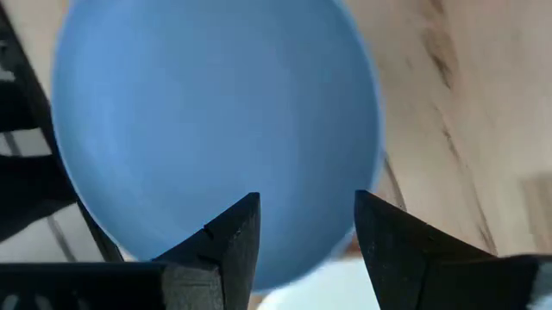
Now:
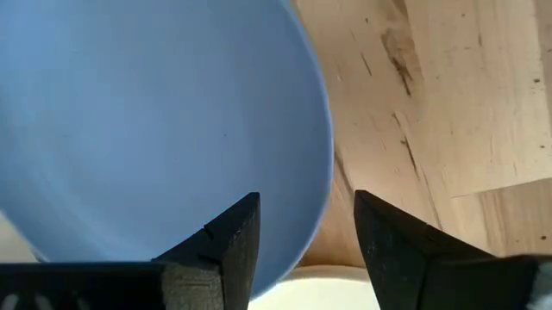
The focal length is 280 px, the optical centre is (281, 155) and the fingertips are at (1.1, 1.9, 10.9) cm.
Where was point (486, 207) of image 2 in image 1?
[529, 197]
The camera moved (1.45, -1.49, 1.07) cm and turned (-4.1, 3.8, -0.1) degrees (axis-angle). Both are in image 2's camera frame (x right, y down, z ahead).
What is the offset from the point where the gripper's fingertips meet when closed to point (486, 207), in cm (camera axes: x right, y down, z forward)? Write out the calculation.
Match in image 1: (529, 197)
Lens distortion: small
Corrected for the turn = (529, 197) rotated by (4.1, -3.8, 0.1) degrees = (496, 175)
Parallax in y = 175 - 207 = -32 px
Pixels from centre = 175 - 155 = 20 px
Depth = (focal length * move down - pixels from centre * move ahead) / parallax = (280 * (-1.49) - 20 * 1.07) / (-32) = (-417.2 - 21.4) / (-32) = -438.6 / (-32) = 13.7 cm
Right of the camera: about 10.2 cm
Down from the camera: about 2.5 cm
From the fingertips = (right, down, depth) - fingertips = (10.2, 2.5, 13.7) - (1.1, 1.9, 10.9) = (9.1, 0.6, 2.8) cm
Between the fingers? no
